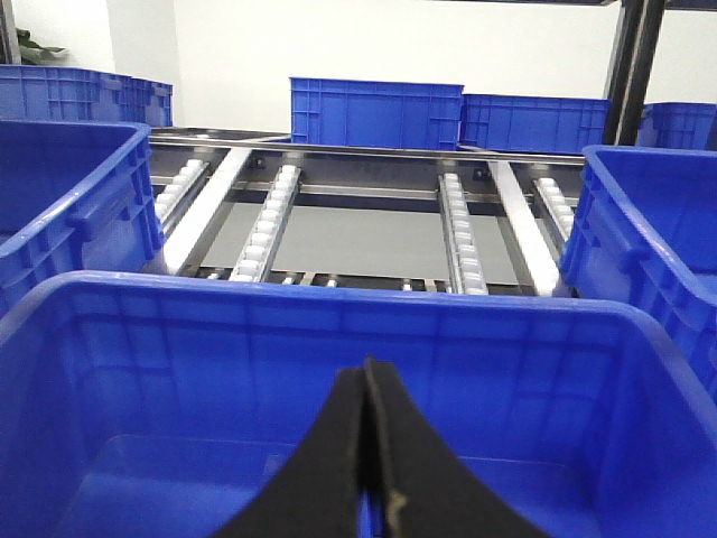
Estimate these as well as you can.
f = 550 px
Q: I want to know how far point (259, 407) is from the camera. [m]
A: 0.443
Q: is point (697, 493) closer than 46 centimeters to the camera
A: yes
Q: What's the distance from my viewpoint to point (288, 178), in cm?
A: 95.3
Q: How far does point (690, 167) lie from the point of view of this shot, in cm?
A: 65.1
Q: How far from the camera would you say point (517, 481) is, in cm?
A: 44.3
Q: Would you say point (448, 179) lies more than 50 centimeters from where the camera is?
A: yes
